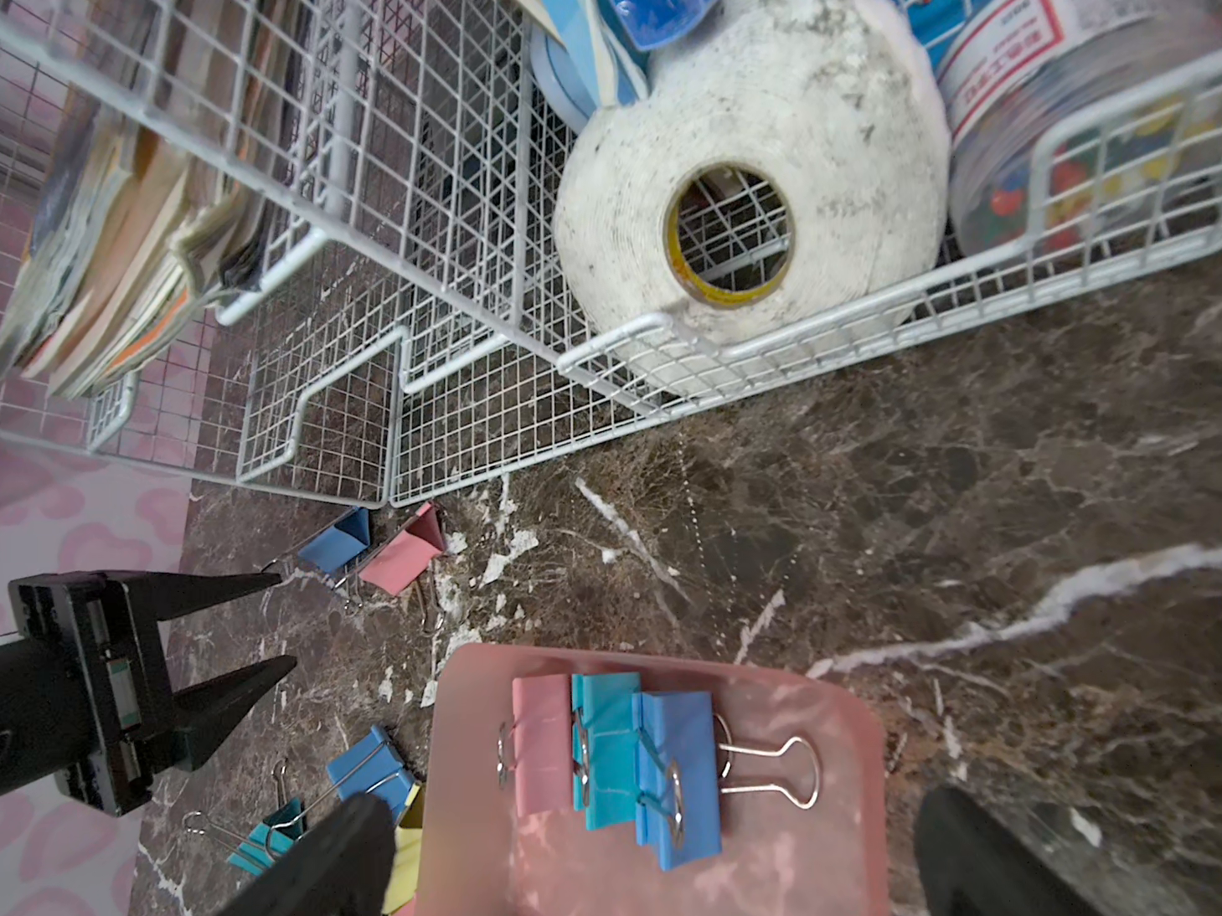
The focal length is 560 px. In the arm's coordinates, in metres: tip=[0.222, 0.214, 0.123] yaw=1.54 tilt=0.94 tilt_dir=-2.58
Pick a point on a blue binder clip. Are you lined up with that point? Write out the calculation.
Blue binder clip: pixel (600, 692)
Where the gripper would land if lowered vertically: (861, 753)
Gap right in the image: about -0.091 m
Gap up in the image: about 0.015 m
Image right, in the arm's axes = (cos(yaw), sin(yaw)) = (cos(1.54), sin(1.54)) = (0.031, 1.000)
Image up, in the arm's axes = (-sin(yaw), cos(yaw)) = (-1.000, 0.031)
Move = gap right * image right + gap up * image up = -0.091 * (0.031, 1.000) + 0.015 * (-1.000, 0.031) = (-0.018, -0.091) m
Goal = tip + move = (0.222, 0.214) + (-0.018, -0.091) = (0.204, 0.123) m
Distance to move = sqrt((-0.018)^2 + (-0.091)^2) = 0.093 m
Lined up (within 0.02 m)? 0.093 >= 0.02, so no
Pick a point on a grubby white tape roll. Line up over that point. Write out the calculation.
Grubby white tape roll: pixel (823, 99)
Where the gripper would land if lowered vertically: (861, 753)
Gap right in the image: about 0.029 m, ignoring height (the point only appears left of the landing spot because of the viewpoint)
Gap up in the image: about 0.156 m
Image right, in the arm's axes = (cos(yaw), sin(yaw)) = (cos(1.54), sin(1.54)) = (0.031, 1.000)
Image up, in the arm's axes = (-sin(yaw), cos(yaw)) = (-1.000, 0.031)
Move = gap right * image right + gap up * image up = 0.029 * (0.031, 1.000) + 0.156 * (-1.000, 0.031) = (-0.155, 0.034) m
Goal = tip + move = (0.222, 0.214) + (-0.155, 0.034) = (0.067, 0.248) m
Distance to move = sqrt((-0.155)^2 + 0.034^2) = 0.159 m
Lined up to begin with (within 0.02 m)? 0.159 >= 0.02, so no
